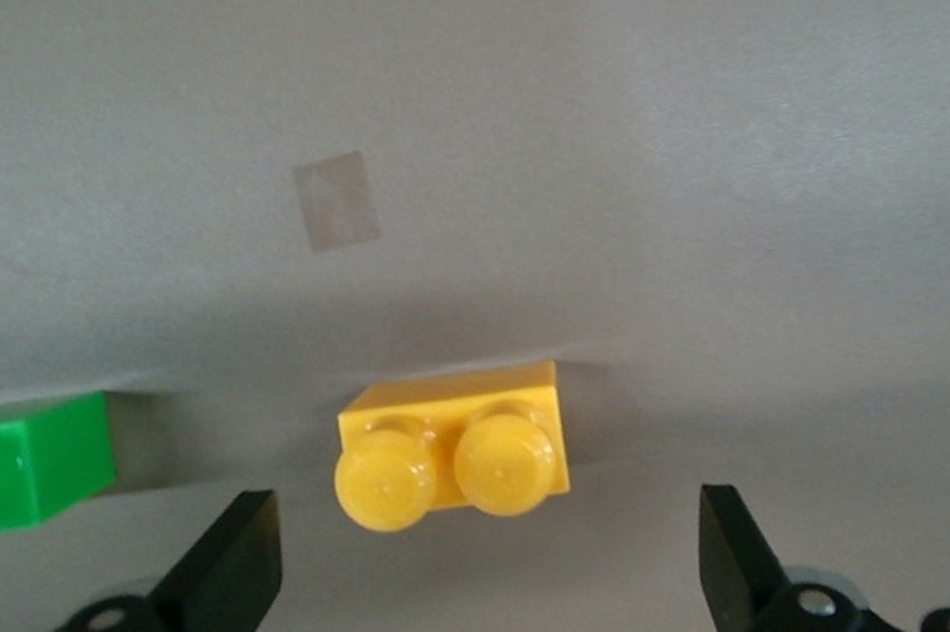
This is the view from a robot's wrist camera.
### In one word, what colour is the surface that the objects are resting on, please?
Grey

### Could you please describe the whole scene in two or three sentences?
A yellow toy brick with two round studs sits on a plain grey surface, between the two black fingers of a gripper at the bottom of the view. Part of a bright green object is visible at the left edge. Further back, a small, slightly darker four-sided patch can be seen on the surface.

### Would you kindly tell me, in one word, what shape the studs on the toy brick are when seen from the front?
Round

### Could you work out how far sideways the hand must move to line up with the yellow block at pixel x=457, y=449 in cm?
left: 1.1

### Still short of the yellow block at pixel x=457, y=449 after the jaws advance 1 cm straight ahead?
yes

